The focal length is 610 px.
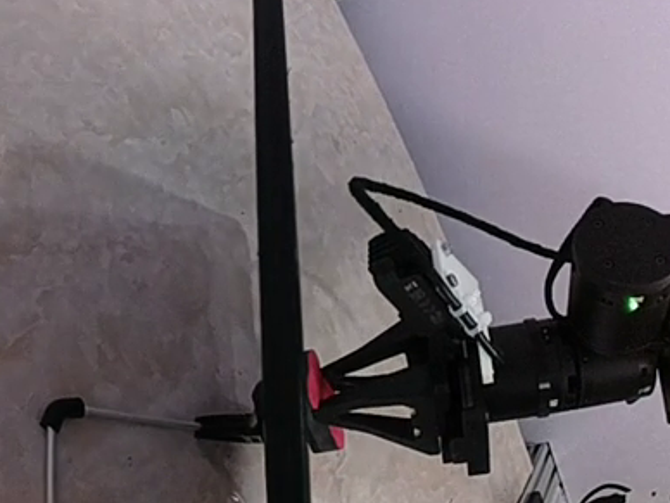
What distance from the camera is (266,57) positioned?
10.6 cm

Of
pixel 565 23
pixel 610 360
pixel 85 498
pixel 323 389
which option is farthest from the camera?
pixel 565 23

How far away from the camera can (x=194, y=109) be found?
45.6 centimetres

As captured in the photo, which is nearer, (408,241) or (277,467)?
(277,467)

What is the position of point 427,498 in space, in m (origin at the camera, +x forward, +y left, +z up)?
(0.524, -0.087, -0.224)

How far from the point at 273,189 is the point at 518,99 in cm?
74.1

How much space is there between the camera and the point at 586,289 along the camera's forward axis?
0.933 feet

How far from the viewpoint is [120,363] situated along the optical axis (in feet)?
1.053

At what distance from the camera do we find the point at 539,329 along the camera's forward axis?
34.2cm

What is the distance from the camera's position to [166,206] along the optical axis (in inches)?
15.59

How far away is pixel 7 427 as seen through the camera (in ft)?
0.828

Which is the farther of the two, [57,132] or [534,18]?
[534,18]

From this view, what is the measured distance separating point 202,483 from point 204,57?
0.339 meters

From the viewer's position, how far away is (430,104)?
82.6 cm

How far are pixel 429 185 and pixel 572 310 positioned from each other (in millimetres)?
547

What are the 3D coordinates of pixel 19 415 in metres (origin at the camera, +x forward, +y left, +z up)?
(0.261, 0.152, -0.079)

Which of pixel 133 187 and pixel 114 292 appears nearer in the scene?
pixel 114 292

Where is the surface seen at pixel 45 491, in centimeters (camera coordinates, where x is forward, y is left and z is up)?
(25.5, 13.8, -11.6)

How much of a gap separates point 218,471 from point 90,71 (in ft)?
0.900

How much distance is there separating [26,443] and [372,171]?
1.590 ft

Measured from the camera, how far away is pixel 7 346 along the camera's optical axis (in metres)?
0.268

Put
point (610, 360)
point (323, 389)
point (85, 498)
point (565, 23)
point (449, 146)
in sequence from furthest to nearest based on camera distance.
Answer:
1. point (449, 146)
2. point (565, 23)
3. point (323, 389)
4. point (610, 360)
5. point (85, 498)

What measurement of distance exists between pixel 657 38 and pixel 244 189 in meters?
0.553
